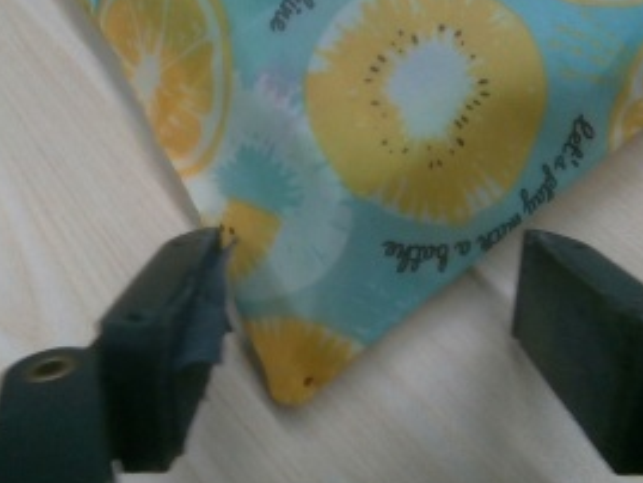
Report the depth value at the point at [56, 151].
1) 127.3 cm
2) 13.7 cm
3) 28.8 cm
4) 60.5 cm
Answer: 2) 13.7 cm
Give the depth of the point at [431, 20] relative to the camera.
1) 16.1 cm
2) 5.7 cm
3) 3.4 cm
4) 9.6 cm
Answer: 4) 9.6 cm
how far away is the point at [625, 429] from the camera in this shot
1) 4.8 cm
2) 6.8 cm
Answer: 2) 6.8 cm
